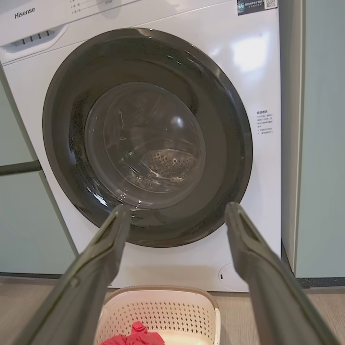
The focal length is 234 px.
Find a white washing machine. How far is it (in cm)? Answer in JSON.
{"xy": [252, 58], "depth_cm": 42.3}
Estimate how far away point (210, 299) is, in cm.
53.4
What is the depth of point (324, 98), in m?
0.436
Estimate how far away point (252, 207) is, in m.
0.551
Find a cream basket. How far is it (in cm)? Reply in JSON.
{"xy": [166, 306], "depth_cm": 60.1}
